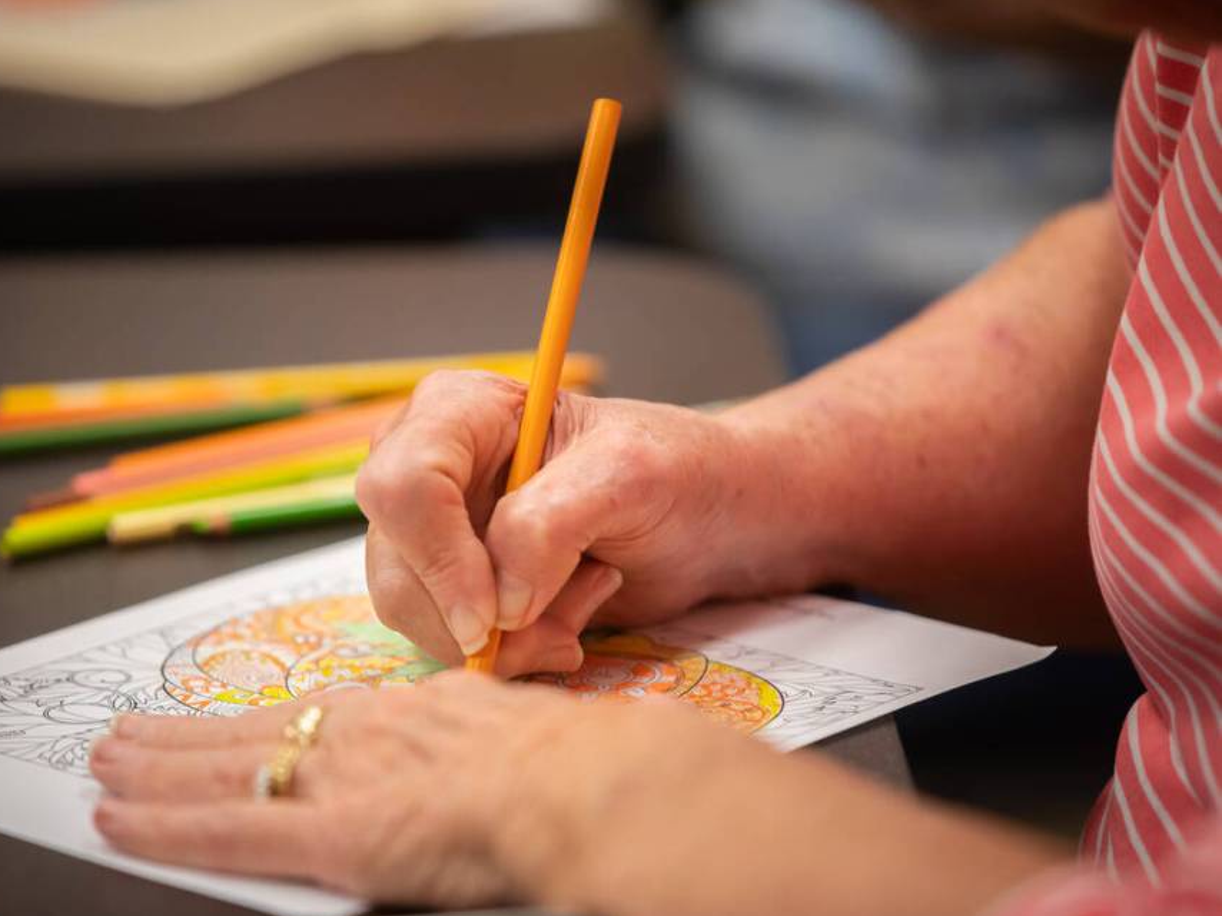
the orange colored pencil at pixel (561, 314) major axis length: 14.8 cm.
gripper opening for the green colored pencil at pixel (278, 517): 0.6 cm.
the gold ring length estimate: 2.4 cm.
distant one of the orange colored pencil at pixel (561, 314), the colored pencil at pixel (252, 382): The colored pencil.
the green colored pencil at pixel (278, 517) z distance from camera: 70.0 cm.
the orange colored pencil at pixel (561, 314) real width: 0.6 cm.
